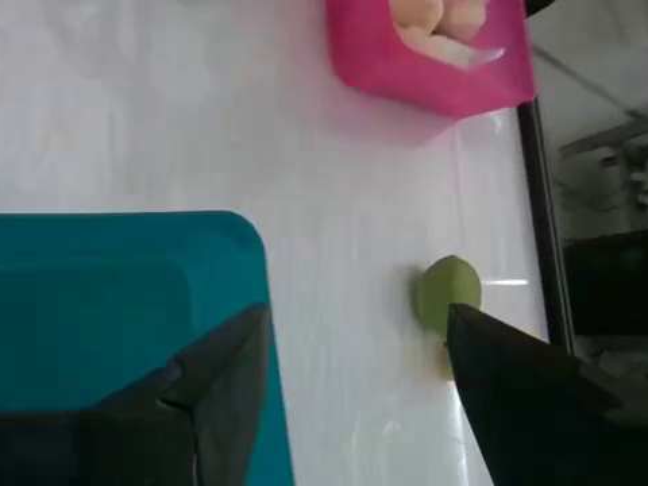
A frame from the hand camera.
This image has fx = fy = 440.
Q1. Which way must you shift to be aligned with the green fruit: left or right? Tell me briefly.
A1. Confirmed: right.

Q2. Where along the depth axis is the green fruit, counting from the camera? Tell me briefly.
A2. Depth: 0.318 m.

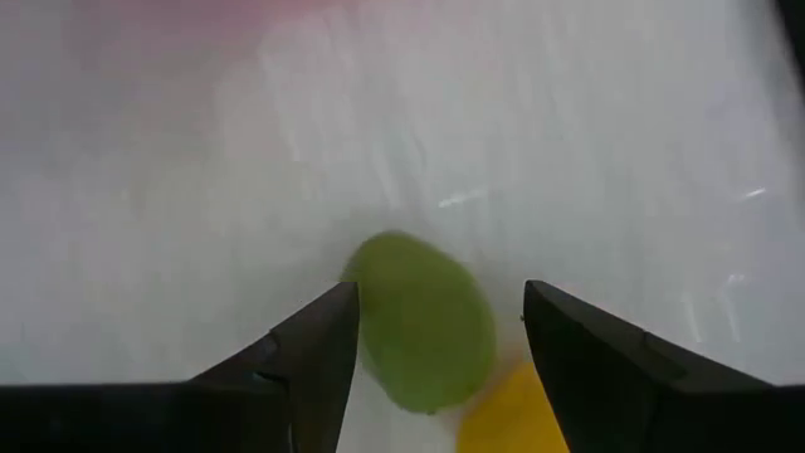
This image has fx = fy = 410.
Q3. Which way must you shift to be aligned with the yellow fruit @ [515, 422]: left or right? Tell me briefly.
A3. Confirmed: right.

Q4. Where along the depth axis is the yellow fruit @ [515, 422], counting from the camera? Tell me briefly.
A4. Depth: 0.148 m.

